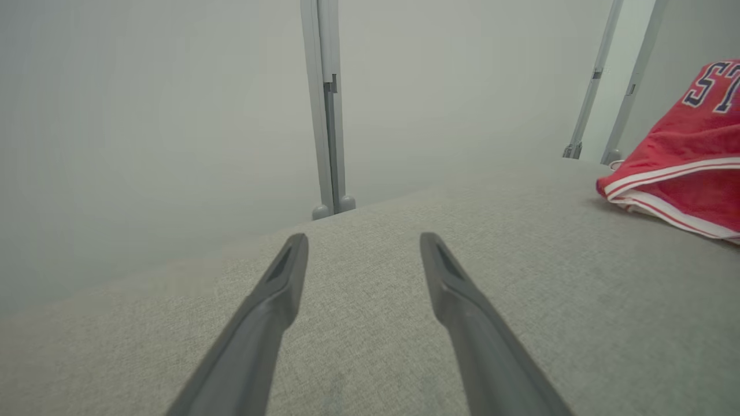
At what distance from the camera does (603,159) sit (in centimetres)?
94.6

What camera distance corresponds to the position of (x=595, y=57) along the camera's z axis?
899mm

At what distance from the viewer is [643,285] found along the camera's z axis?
8.56 inches

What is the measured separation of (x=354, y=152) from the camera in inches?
25.74

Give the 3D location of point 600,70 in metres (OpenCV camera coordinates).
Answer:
(0.761, -0.504, 0.901)

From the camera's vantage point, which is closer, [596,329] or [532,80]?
[596,329]

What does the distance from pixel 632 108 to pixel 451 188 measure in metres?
0.843

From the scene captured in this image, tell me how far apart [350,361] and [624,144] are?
1115 mm

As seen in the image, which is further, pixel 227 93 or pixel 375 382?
pixel 227 93

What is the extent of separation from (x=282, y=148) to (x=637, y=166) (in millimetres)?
548

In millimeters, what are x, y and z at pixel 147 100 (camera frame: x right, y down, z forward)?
(-342, -184, 411)

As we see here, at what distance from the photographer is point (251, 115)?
500mm

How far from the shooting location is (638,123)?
814mm

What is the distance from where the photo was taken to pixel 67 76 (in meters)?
0.352

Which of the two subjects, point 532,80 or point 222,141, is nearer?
point 222,141

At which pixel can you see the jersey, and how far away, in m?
[682, 168], 0.286 m

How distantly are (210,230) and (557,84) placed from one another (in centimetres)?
106.3

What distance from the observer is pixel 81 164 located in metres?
0.397
